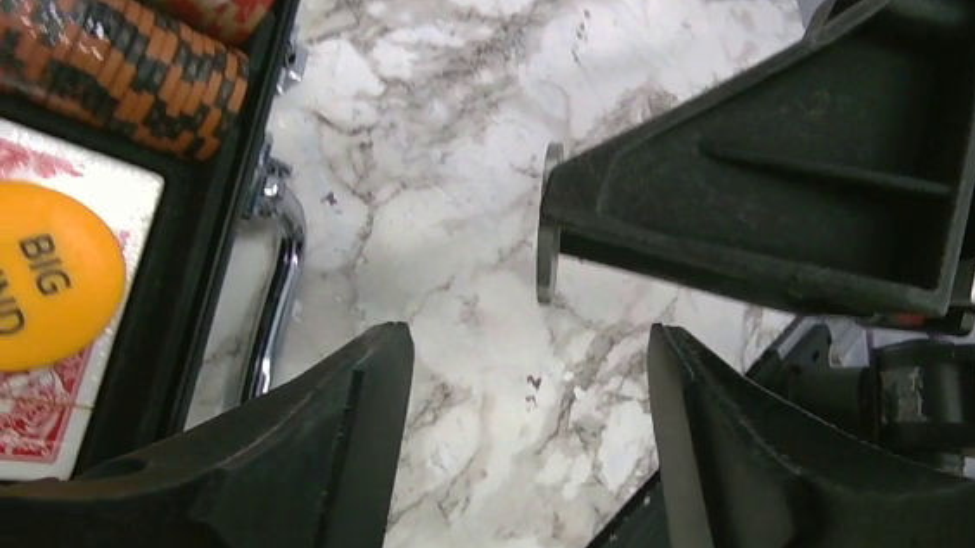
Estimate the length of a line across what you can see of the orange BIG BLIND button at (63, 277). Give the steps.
Real size ≈ 4.4 cm
Opposite edges: (63, 194), (63, 358)
Apparent size = 358 - 194 = 164 px
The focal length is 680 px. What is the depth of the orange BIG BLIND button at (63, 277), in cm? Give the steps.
Distance = focal length × real size / apparent size = 680 × 4.4 / 164 = 18.2 cm
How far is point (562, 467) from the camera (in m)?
0.351
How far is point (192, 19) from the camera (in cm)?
21.4
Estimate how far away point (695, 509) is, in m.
0.101
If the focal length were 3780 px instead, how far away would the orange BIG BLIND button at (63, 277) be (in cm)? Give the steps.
Distance = focal length × real size / apparent size = 3780 × 4.4 / 164 = 101.4 cm
